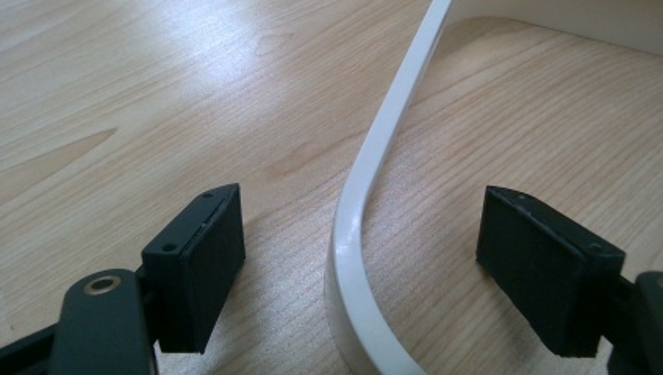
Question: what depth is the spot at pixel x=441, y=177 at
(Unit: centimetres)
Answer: ~11.8 centimetres.

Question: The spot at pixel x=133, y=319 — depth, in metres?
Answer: ~0.052 metres.

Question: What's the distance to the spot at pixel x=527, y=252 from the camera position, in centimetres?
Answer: ~7.3 centimetres.

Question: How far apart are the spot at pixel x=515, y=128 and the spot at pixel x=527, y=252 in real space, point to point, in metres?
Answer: ~0.072 metres.

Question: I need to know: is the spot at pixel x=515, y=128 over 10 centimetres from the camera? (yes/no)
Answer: Yes.

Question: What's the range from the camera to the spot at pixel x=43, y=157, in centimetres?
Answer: ~12.2 centimetres.

